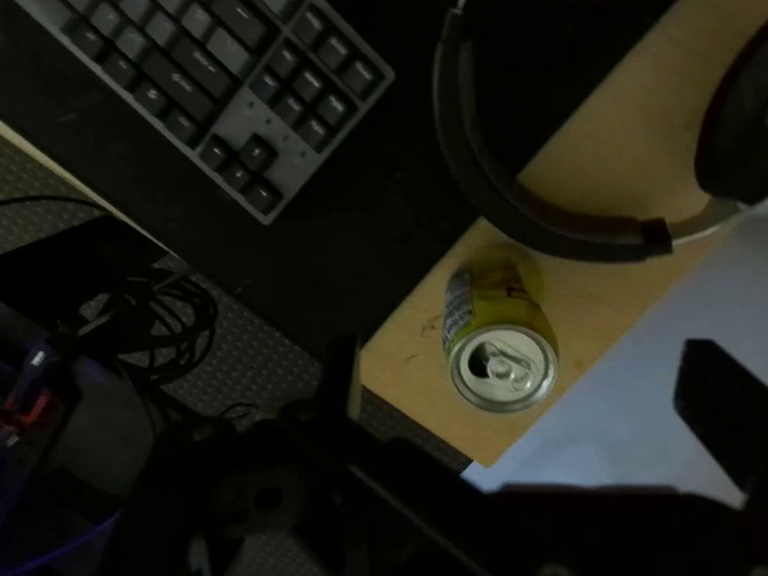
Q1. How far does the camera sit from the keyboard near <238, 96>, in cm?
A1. About 35.8 cm.

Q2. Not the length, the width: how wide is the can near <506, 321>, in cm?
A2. About 5.5 cm across.

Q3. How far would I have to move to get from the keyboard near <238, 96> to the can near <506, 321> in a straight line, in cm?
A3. Straight line: 21.4 cm.

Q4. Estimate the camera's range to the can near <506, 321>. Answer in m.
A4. Its depth is about 0.289 m.

